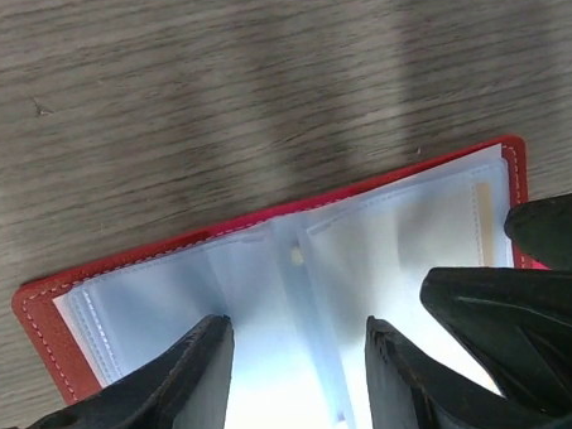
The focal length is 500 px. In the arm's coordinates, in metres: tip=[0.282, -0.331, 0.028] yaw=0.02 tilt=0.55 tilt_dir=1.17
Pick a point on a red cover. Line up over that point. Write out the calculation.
Red cover: at (33, 307)
Spot straight below the gripper: (288, 309)
Gap right in the image: about -0.074 m
Gap up in the image: about 0.008 m
Image right, in the arm's axes = (cos(yaw), sin(yaw)) = (cos(0.02), sin(0.02)) = (1.000, 0.020)
Image up, in the arm's axes = (-sin(yaw), cos(yaw)) = (-0.020, 1.000)
Move = gap right * image right + gap up * image up = -0.074 * (1.000, 0.020) + 0.008 * (-0.020, 1.000) = (-0.074, 0.007) m
Goal = tip + move = (0.282, -0.331) + (-0.074, 0.007) = (0.208, -0.324) m
Distance to move = sqrt((-0.074)^2 + 0.007^2) = 0.074 m
Lined up before the move (within 0.02 m)? 0.074 >= 0.02, so no
